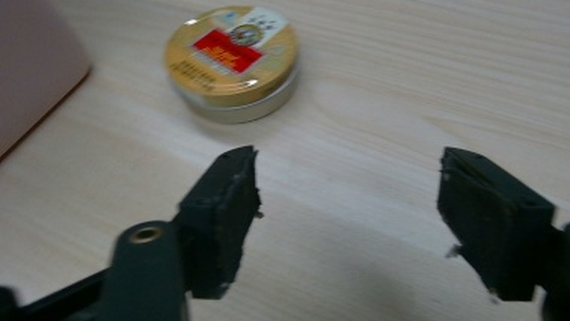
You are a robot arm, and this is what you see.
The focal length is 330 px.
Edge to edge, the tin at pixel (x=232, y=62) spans 6.8 cm.
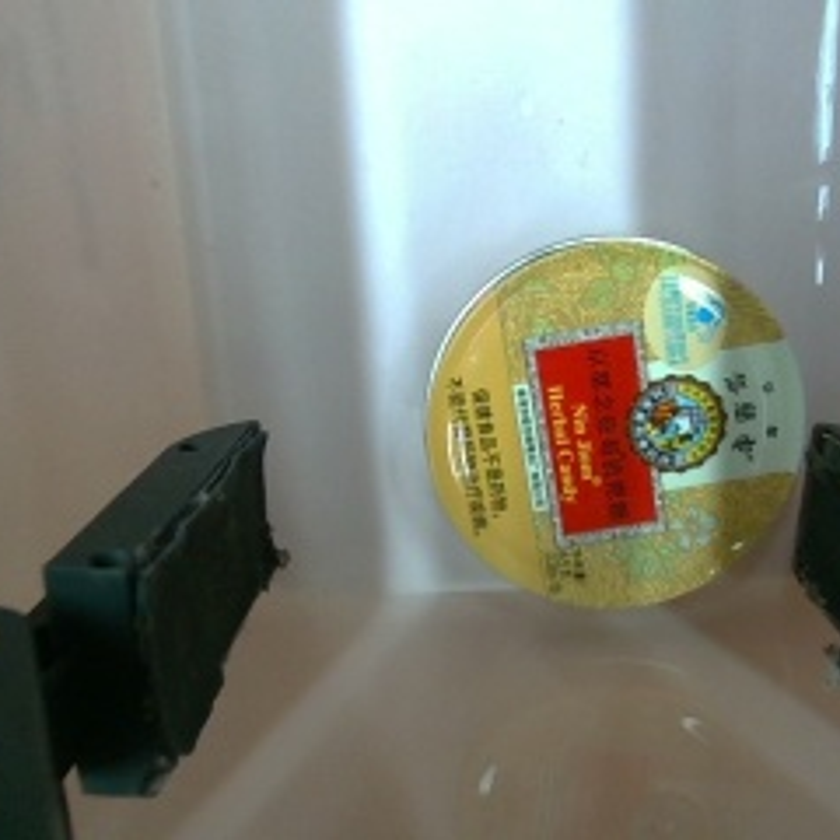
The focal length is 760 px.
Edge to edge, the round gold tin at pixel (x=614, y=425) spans 6.8 cm.
